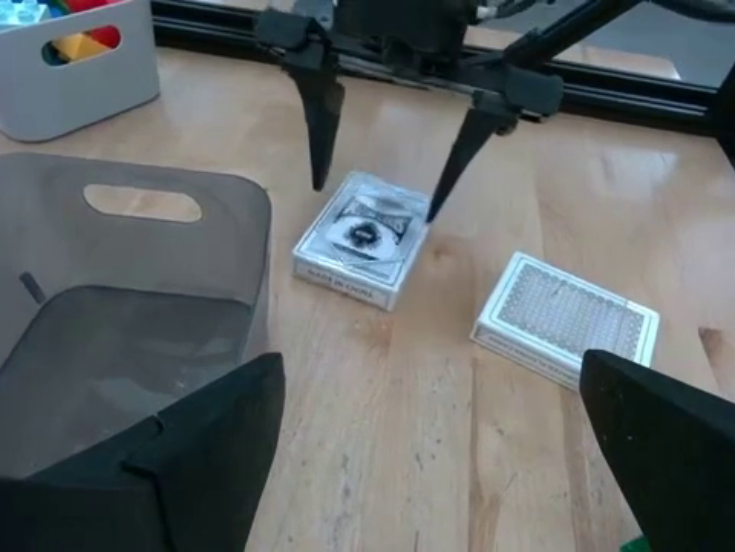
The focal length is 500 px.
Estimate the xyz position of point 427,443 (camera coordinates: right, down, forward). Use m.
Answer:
(0.029, 0.081, 0.237)

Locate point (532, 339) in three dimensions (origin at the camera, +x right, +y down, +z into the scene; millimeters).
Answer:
(88, 34, 262)

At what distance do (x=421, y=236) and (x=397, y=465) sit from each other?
142mm

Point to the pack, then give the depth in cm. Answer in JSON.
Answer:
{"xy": [360, 243], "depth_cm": 30.3}

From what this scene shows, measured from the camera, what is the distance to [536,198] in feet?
1.23

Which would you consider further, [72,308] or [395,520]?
[72,308]

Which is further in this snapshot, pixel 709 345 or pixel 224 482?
pixel 709 345

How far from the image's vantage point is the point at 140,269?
272 mm

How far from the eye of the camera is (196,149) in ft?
1.26

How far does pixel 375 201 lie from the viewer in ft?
1.08

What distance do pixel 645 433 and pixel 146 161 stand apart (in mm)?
371

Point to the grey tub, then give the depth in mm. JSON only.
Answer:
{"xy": [72, 338], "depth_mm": 261}

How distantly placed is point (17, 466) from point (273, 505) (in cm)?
11.2

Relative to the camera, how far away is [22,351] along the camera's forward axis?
9.93 inches

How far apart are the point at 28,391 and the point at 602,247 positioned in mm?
351

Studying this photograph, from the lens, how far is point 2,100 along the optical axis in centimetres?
34.5

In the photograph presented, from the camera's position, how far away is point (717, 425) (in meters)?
0.07

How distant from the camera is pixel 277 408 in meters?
0.10

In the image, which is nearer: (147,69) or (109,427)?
(109,427)
